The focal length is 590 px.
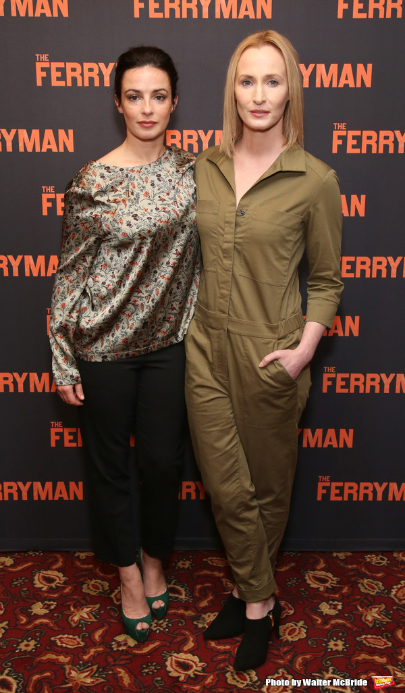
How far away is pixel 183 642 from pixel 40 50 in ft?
7.07

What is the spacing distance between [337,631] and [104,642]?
0.81 m

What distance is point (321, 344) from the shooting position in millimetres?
2377

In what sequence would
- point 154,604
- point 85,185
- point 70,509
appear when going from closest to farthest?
point 85,185
point 154,604
point 70,509

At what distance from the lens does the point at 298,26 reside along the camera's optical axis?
212 centimetres

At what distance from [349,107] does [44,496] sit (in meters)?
1.99

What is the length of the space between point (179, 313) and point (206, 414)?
0.34 meters

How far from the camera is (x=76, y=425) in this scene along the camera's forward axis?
246 cm

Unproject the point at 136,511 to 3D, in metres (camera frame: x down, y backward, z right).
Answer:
(0.71, -2.54, -0.29)

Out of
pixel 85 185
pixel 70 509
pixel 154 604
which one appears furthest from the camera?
pixel 70 509

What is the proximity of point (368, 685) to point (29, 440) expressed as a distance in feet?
5.07

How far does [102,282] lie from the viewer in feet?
6.00

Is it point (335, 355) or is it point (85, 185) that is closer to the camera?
point (85, 185)

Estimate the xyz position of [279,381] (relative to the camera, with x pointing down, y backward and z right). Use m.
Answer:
(0.11, -1.82, 0.24)

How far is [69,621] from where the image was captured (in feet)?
6.93

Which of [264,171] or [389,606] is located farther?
[389,606]

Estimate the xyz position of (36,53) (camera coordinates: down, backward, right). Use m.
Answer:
(-1.06, -2.14, -0.60)

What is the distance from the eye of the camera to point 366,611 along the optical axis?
2162mm

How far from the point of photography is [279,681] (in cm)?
185

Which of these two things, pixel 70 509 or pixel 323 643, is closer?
pixel 323 643

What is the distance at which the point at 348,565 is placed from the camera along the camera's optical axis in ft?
8.07

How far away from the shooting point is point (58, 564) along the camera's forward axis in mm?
2463

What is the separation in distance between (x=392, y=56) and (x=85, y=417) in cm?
170
